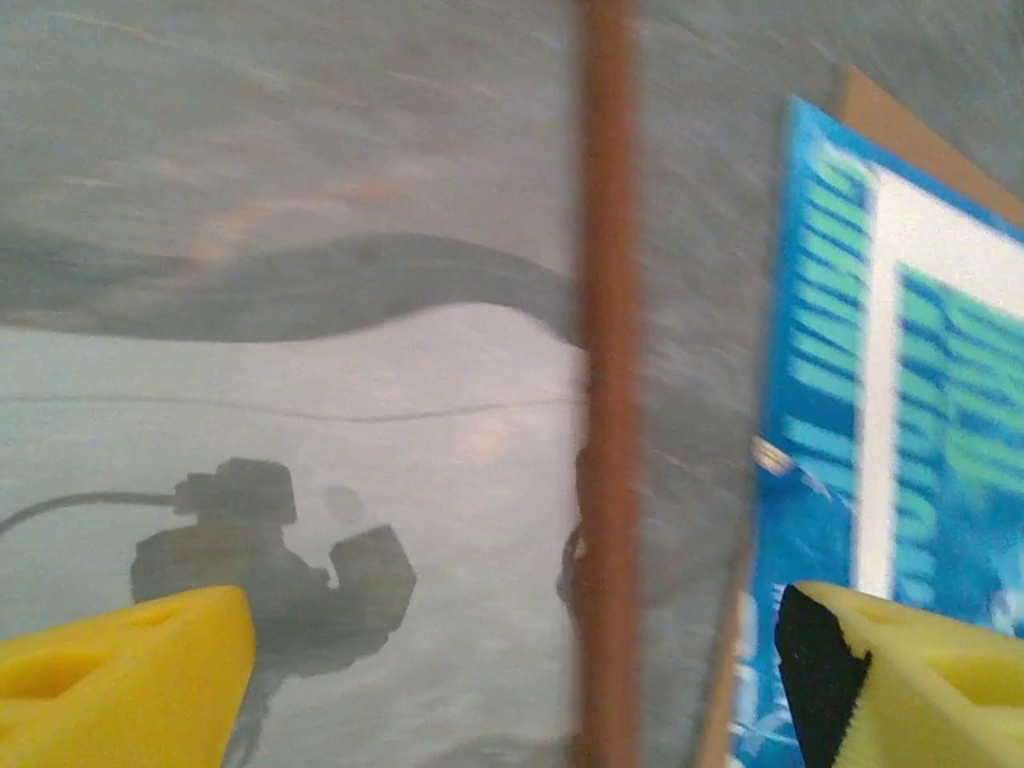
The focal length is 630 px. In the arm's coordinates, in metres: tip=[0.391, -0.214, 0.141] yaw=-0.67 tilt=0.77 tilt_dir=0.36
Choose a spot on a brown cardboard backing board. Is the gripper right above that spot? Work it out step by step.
Brown cardboard backing board: at (869, 111)
Where the gripper would land: (346, 557)
Offset right in the picture ≈ 0.281 m
Offset up in the picture ≈ 0.232 m
Picture right, in the arm's axes = (cos(yaw), sin(yaw)) = (cos(-0.67), sin(-0.67)) = (0.784, -0.621)
Picture up, in the arm's axes = (-sin(yaw), cos(yaw)) = (0.621, 0.784)
Move = offset right × picture right + offset up × picture up = 0.281 × (0.784, -0.621) + 0.232 × (0.621, 0.784) = (0.364, 0.007) m
Goal = tip + move = (0.391, -0.214) + (0.364, 0.007) = (0.755, -0.207) m
Length of the move = √(0.364² + 0.007²) = 0.364 m
Lined up (within 0.02 m)? 0.364 ≥ 0.02, so no
